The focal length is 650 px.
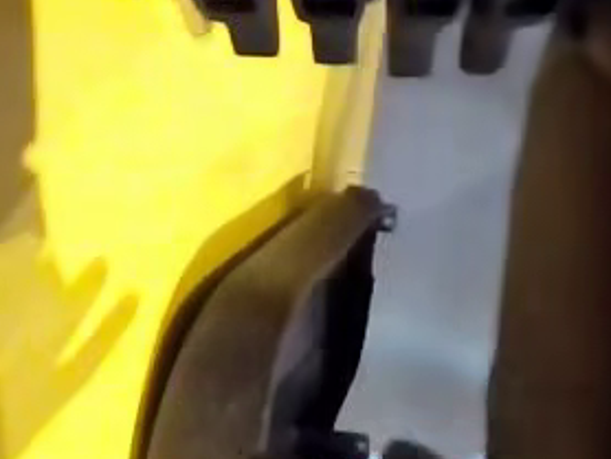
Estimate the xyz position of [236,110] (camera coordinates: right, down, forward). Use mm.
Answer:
(-22, -38, 211)

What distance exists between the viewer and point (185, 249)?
19.0 centimetres

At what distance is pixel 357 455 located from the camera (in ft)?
0.509

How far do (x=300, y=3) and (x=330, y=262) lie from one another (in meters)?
0.155

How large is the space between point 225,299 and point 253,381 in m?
0.026

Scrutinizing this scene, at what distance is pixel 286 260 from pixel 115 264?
0.084 m

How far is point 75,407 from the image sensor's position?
159mm

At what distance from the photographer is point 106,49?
0.133 metres

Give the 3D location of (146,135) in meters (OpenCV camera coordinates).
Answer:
(-0.037, -0.022, 0.155)

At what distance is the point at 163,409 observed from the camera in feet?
0.682

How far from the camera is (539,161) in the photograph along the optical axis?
61mm

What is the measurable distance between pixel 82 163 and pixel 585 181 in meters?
0.099

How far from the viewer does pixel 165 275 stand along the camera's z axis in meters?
0.182

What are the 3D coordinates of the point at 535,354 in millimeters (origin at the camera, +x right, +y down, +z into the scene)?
(23, 12, 65)

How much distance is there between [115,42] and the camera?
0.446ft

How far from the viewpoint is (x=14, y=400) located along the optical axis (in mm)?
132

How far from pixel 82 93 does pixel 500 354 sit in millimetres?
91
